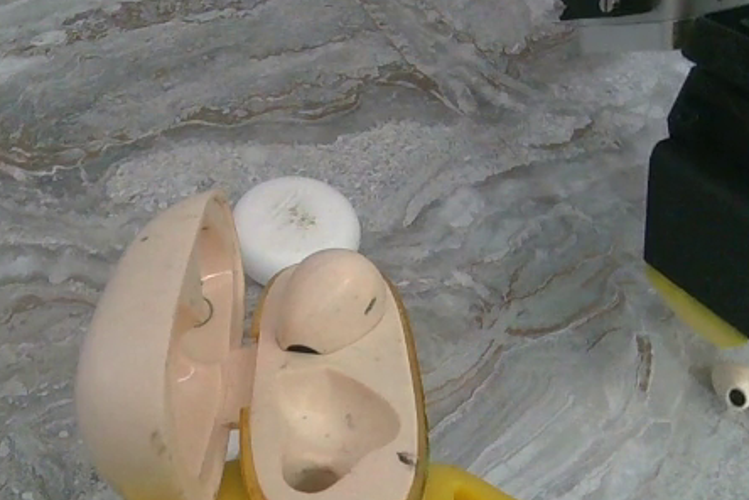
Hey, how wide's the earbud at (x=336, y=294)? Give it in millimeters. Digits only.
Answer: 13
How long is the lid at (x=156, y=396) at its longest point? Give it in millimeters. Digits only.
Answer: 40
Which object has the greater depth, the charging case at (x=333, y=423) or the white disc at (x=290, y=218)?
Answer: white disc
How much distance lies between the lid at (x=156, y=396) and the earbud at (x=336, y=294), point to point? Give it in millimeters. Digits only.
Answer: 27
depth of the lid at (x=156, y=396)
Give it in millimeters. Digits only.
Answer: 65
